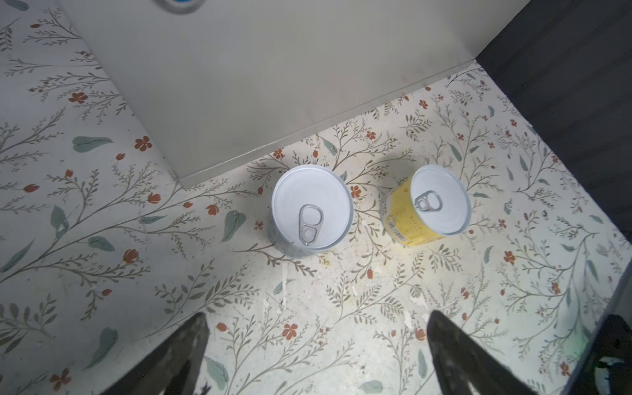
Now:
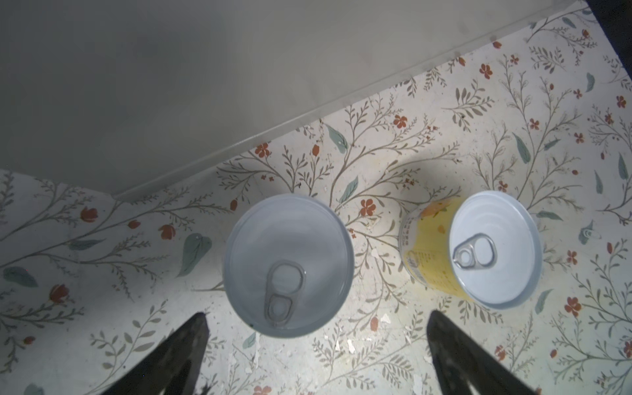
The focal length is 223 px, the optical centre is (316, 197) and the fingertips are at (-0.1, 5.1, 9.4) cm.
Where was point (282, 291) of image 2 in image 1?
[309, 223]
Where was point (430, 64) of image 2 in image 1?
[385, 99]
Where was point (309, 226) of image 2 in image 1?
[322, 186]
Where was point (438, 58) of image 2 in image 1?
[390, 95]
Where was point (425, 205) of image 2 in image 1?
[395, 188]
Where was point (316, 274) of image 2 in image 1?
[330, 214]
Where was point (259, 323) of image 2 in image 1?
[296, 242]
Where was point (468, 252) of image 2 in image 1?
[424, 201]
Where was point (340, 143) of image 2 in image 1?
[332, 149]
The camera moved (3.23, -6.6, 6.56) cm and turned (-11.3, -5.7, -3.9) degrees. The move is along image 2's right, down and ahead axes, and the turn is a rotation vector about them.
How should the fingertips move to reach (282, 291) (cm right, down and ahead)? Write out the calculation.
Match in image 1: (309, 223)
Lens distortion: small
With the camera's turn undone = (309, 223) rotated by (11.3, 5.7, 3.9) degrees = (331, 179)
Shift in y = 179 − 291 = -112 px
Pixels from centre = 179 − 197 = -18 px
Depth = (focal length × move down − pixels from centre × move ahead) / shift = (223 × (-6.6) − (-18) × 6.56) / (-112) = (-1471.8 − (-118.08)) / (-112) = -1353.72 / (-112) = 12.1 cm
Right of the camera ≈ -1.9 cm
Down from the camera ≈ 4.8 cm
From the fingertips = (right, down, depth) − fingertips = (-1.9, 4.8, 12.1) − (-0.1, 5.1, 9.4) = (-1.8, -0.3, 2.7) cm
Between the fingers? no
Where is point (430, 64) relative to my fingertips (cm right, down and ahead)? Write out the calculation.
Match in image 1: (385, 99)
Lens distortion: small, but non-square pixels can throw off triangulation
Estimated depth ≈ 22.4 cm
Right of the camera ≈ 11.5 cm
Down from the camera ≈ -12.6 cm
From the fingertips = (right, down, depth) − fingertips = (11.5, -12.6, 22.4) − (-0.1, 5.1, 9.4) = (11.6, -17.7, 13.0) cm
Between the fingers? no
